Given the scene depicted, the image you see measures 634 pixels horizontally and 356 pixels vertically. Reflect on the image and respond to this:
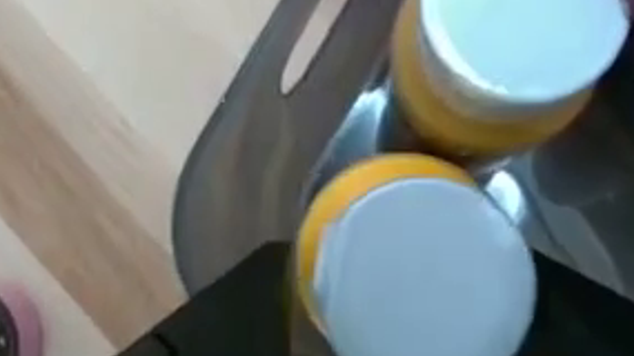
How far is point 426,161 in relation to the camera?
8.6 cm

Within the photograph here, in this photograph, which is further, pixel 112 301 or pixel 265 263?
pixel 112 301

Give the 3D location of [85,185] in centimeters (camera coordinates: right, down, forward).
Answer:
(-6.3, 0.2, 20.0)

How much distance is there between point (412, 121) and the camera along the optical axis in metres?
0.103

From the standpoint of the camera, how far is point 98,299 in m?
0.198

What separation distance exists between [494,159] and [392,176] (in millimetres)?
26

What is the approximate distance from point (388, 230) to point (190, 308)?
24 millimetres

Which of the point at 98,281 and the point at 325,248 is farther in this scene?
the point at 98,281

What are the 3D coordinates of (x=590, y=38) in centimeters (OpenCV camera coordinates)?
(3.2, -1.6, 8.4)

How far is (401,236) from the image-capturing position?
7.9 cm

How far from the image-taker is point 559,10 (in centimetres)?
8.4

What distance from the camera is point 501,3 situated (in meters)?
0.085

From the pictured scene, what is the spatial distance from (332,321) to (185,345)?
1.6 cm

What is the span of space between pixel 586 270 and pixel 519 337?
118 mm

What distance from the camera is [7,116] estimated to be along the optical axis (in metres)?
0.204

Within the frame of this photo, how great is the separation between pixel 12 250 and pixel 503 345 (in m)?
0.160

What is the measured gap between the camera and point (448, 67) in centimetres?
8.5

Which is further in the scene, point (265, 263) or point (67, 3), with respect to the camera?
point (67, 3)

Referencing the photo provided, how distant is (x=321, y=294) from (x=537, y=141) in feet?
0.123

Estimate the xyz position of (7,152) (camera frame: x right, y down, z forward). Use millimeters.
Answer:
(-86, -7, 203)

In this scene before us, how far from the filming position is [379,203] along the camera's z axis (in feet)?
0.261
